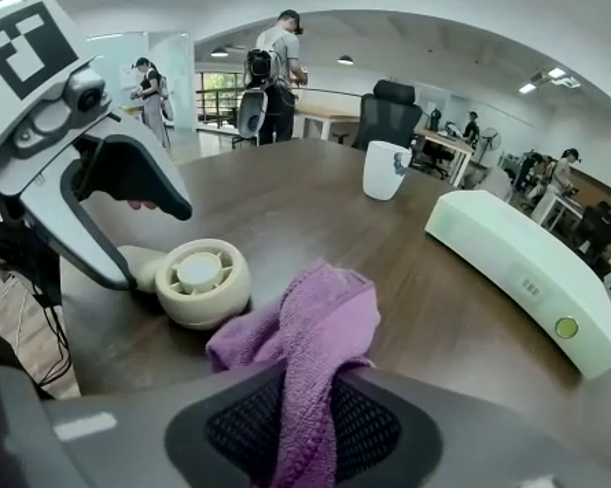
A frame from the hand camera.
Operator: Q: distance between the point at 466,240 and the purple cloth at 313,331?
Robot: 0.26 meters
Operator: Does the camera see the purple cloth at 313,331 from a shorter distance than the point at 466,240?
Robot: yep
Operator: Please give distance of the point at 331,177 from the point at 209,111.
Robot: 5.49 meters
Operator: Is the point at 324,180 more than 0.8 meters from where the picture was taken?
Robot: nope
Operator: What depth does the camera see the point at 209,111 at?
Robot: 4.34 meters
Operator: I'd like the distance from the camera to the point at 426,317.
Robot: 0.17 meters
